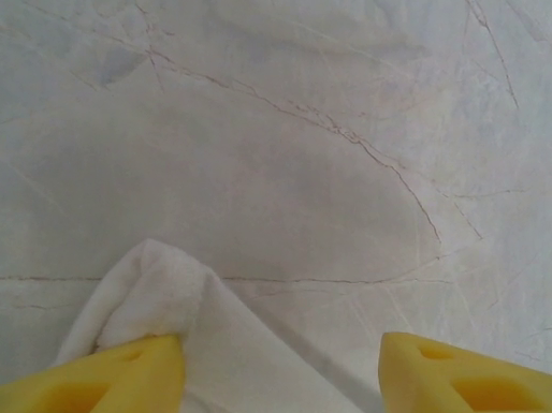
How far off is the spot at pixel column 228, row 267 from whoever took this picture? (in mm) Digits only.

101

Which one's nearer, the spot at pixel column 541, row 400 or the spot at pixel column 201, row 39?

spot at pixel column 541, row 400

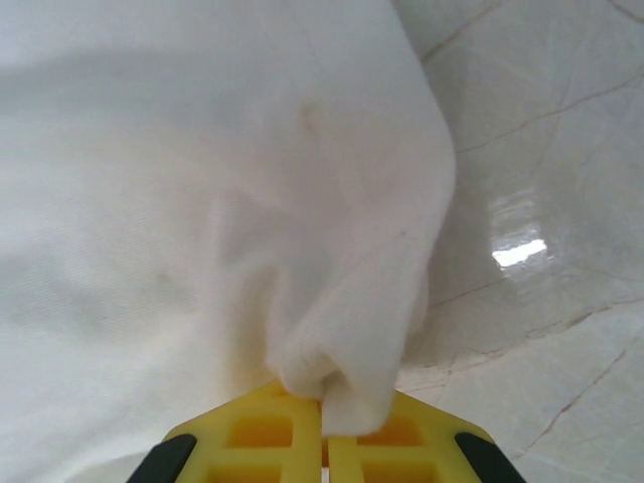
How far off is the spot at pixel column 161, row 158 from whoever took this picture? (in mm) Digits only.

83

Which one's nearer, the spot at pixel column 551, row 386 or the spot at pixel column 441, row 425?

spot at pixel column 441, row 425

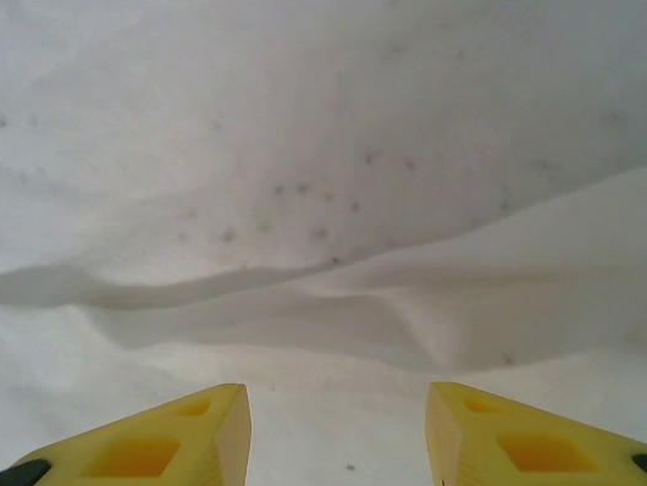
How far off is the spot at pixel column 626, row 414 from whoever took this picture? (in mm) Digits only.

107

